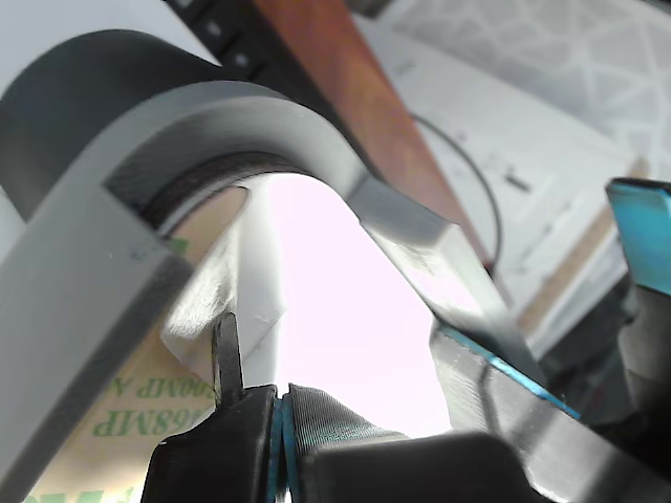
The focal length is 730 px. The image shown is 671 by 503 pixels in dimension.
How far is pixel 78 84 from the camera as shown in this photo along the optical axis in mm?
118

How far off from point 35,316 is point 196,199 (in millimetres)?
29

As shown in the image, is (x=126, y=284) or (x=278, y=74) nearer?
(x=126, y=284)

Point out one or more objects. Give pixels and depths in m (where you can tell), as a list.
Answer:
- curved grey fixture [126,272]: 0.085 m
- protective film [255,305]
- adhesive tape [110,405]: 0.106 m

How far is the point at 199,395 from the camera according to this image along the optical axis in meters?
0.12

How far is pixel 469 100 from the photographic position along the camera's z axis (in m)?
1.88

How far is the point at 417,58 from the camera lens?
197.3cm

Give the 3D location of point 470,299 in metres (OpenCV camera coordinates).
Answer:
(0.023, 0.006, 0.137)

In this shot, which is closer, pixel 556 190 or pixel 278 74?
pixel 278 74

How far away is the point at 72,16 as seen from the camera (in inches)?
5.16

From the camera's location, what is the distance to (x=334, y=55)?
557 millimetres

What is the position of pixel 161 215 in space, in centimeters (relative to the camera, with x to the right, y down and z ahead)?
(-2.7, -0.8, 10.1)

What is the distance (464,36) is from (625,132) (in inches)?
22.17

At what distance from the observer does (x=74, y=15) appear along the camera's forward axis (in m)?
0.13

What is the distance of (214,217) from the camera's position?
0.10 m

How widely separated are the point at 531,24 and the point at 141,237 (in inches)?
86.92

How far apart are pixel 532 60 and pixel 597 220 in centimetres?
63.5

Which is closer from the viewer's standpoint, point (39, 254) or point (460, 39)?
point (39, 254)
